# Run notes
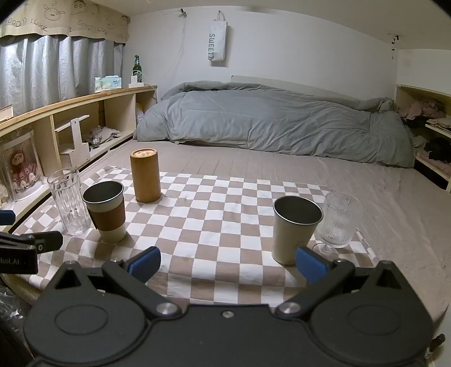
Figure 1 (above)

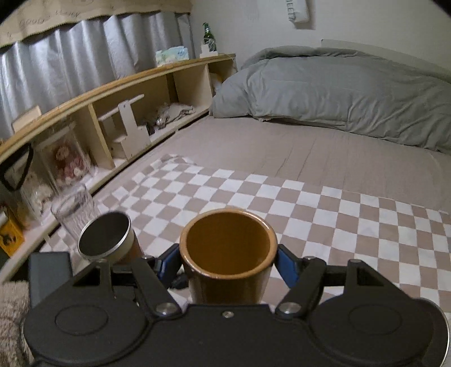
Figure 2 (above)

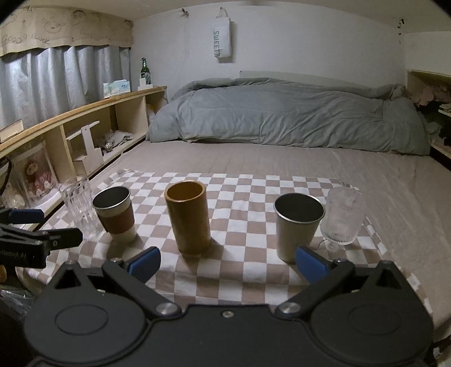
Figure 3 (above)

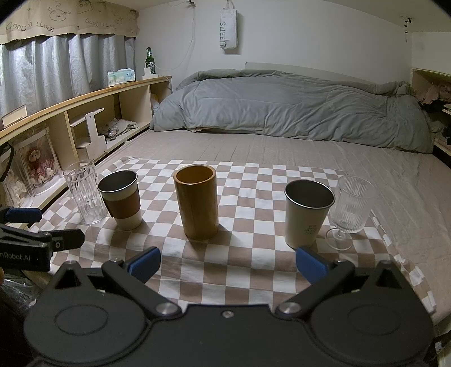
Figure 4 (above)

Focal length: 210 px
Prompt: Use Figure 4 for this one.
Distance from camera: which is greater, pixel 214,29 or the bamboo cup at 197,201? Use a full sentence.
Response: Looking at pixel 214,29 and the bamboo cup at 197,201, the one further back is pixel 214,29.

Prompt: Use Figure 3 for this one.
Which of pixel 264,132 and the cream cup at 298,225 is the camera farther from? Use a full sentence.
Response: Out of pixel 264,132 and the cream cup at 298,225, the one further from the camera is pixel 264,132.

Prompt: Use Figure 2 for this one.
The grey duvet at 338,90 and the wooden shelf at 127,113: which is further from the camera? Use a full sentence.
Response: Comparing the grey duvet at 338,90 with the wooden shelf at 127,113, the object at greater depth is the grey duvet.

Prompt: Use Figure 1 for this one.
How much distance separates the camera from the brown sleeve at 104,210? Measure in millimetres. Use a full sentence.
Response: The z-distance from the camera to the brown sleeve at 104,210 is 317 mm.

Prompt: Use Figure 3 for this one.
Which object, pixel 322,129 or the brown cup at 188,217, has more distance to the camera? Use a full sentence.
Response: Of pixel 322,129 and the brown cup at 188,217, the camera is farther from pixel 322,129.

